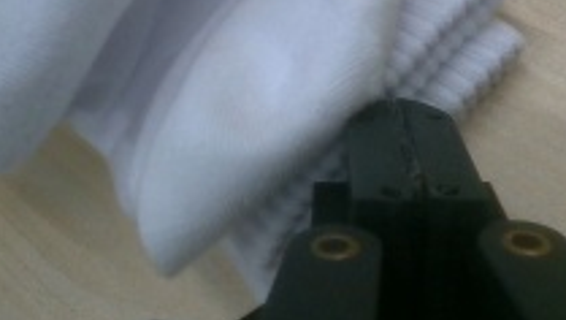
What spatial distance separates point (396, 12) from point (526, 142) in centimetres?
4.1

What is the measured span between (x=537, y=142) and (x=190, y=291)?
0.080 meters

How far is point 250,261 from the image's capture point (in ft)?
0.338

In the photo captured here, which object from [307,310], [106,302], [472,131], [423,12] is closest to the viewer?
[307,310]

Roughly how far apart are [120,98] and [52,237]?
2.37 inches

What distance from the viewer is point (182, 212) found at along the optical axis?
93mm

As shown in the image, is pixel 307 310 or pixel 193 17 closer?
pixel 307 310

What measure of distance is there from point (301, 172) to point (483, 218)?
1.27 inches

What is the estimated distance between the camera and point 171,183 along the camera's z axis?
93 millimetres

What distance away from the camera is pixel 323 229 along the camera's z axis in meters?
0.071

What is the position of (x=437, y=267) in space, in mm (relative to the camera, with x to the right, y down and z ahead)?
(19, 13, 71)

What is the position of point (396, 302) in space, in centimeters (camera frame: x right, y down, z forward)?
(1.4, 1.7, 7.4)

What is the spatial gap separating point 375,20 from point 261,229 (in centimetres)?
3.9

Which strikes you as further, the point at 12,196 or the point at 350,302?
the point at 12,196

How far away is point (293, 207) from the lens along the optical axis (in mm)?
96

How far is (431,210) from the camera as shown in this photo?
0.069 m

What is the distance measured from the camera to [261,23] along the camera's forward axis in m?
0.094

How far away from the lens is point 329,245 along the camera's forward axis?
0.226 feet

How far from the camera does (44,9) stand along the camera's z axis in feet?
0.274

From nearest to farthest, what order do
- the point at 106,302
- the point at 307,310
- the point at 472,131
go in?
1. the point at 307,310
2. the point at 472,131
3. the point at 106,302

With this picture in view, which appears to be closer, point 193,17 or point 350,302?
point 350,302

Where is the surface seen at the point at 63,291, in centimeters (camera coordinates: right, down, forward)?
(-5.1, 3.0, 14.7)
